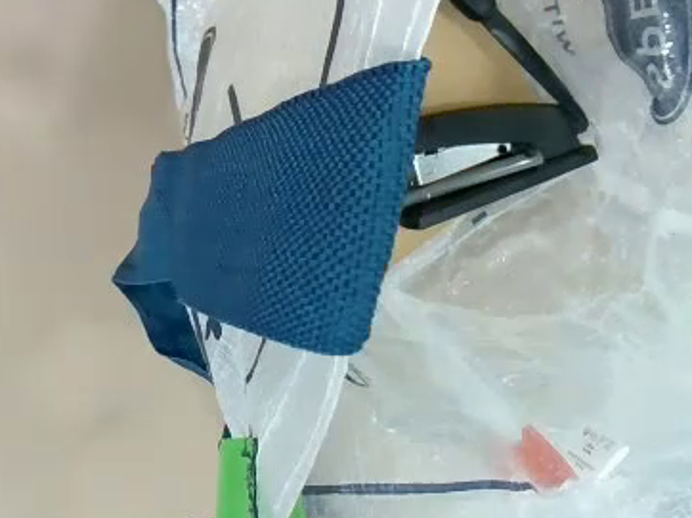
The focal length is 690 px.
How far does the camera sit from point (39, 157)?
0.33 m

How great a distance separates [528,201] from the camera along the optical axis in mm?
363

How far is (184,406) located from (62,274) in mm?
105

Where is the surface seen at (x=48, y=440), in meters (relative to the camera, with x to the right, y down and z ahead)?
(-0.172, 0.105, 0.368)

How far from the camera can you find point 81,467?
378 millimetres

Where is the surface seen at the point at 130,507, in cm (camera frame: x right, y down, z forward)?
(-13.2, 15.4, 39.5)

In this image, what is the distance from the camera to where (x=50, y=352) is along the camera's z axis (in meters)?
0.35

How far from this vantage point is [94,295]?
355 mm

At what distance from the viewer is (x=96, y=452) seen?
0.38m

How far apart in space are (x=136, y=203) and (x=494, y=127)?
0.19 m

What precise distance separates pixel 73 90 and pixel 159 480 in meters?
0.23

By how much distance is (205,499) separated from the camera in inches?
16.10

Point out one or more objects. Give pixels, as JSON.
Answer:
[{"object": "navy strap", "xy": [287, 228]}]

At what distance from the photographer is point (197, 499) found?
407 mm
